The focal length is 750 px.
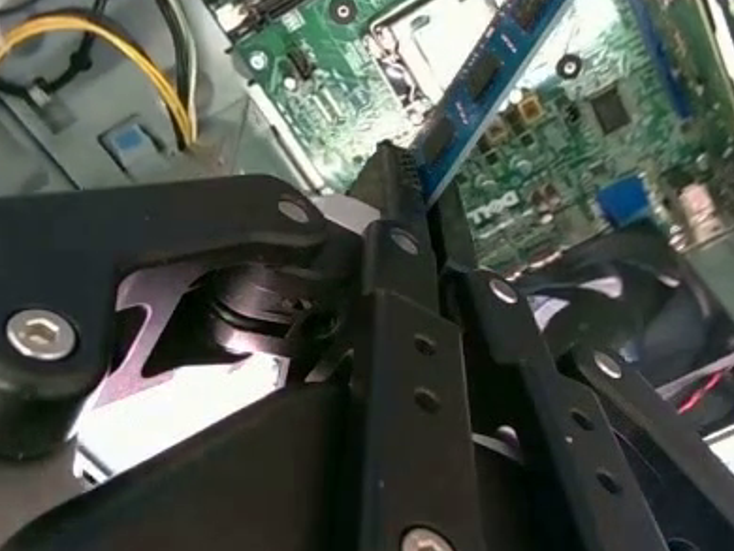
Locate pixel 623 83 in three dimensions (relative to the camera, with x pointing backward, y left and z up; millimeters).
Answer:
(-343, -119, 89)

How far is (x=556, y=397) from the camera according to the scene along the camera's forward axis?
0.327ft

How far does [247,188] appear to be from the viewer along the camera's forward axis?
0.379ft

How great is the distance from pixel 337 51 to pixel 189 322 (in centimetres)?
24.1

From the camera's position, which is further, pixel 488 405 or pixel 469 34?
pixel 469 34

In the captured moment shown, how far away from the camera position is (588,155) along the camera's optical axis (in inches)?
14.22

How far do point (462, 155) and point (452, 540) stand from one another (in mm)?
98

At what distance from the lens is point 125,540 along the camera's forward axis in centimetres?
6.3

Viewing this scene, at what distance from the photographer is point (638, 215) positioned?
365 millimetres

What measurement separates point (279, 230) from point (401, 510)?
0.053m

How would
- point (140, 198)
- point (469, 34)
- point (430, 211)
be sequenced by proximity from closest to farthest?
point (140, 198)
point (430, 211)
point (469, 34)

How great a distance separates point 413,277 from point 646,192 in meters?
0.284

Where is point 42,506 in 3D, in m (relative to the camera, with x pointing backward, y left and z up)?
(-0.070, 0.031, -0.022)

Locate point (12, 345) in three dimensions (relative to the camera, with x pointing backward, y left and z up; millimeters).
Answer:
(-71, 34, -7)

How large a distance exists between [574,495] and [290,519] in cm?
3.2

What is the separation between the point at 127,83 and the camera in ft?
1.113

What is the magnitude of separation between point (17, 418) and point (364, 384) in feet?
0.120

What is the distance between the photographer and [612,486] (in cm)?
8.8

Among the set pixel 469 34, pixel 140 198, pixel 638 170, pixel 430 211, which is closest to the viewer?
pixel 140 198

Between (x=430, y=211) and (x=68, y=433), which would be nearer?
(x=68, y=433)

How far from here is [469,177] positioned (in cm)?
36.4

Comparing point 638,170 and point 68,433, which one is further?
point 638,170

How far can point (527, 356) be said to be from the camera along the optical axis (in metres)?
0.111
